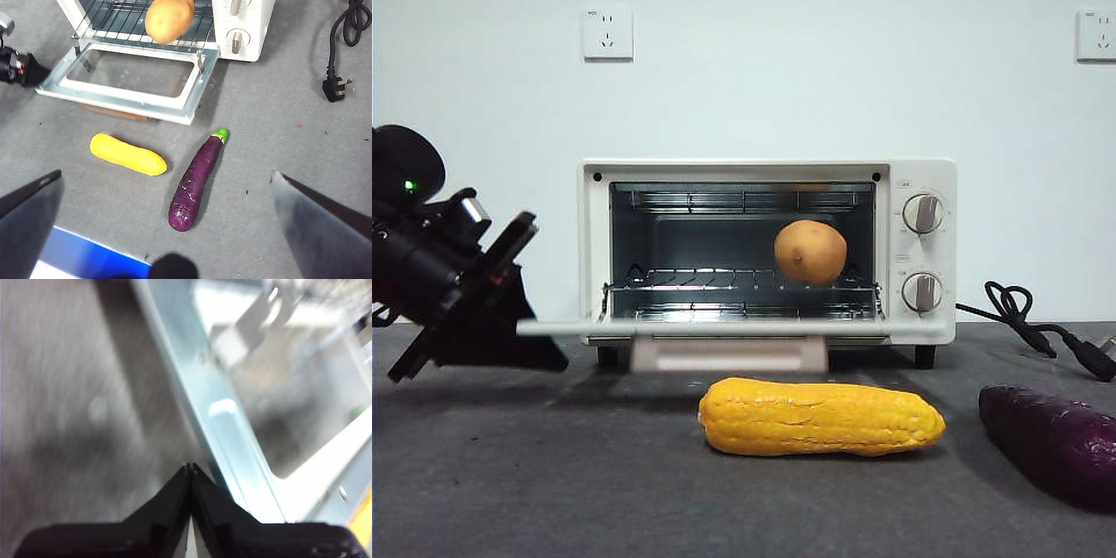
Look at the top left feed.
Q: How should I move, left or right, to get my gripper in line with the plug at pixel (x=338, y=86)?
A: right
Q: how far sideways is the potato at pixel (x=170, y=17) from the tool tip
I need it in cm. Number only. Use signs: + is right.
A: +0.4
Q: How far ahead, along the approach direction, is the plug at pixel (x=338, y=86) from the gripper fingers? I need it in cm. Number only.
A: 31.2
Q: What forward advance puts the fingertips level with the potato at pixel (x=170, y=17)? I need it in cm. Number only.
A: 35.1
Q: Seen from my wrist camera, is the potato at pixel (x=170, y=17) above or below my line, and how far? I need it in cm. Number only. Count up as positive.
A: +5.5
